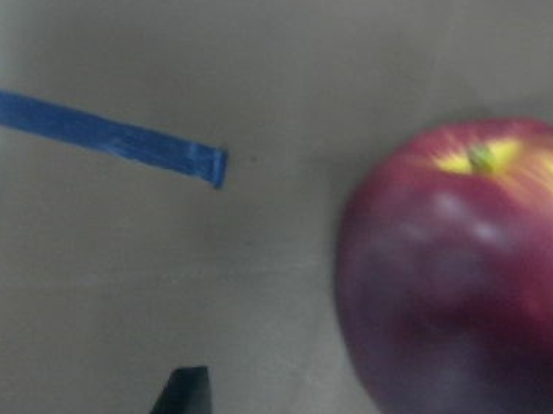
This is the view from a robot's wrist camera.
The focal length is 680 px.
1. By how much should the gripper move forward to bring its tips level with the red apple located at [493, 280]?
13 mm
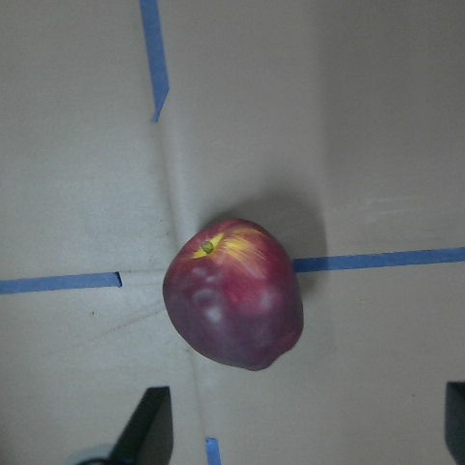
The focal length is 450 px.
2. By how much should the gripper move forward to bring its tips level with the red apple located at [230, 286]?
76 mm
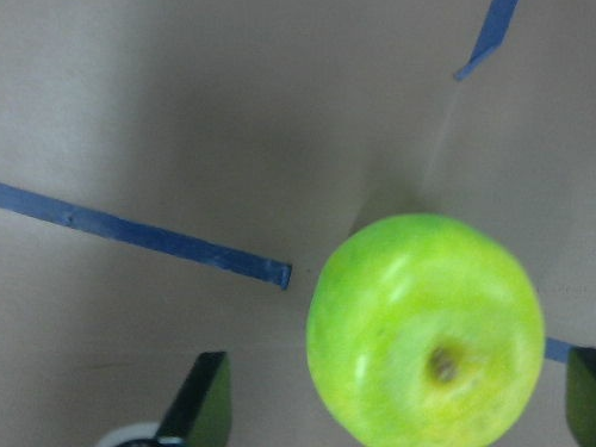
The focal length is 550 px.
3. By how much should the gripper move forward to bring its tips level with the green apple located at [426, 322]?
15 mm
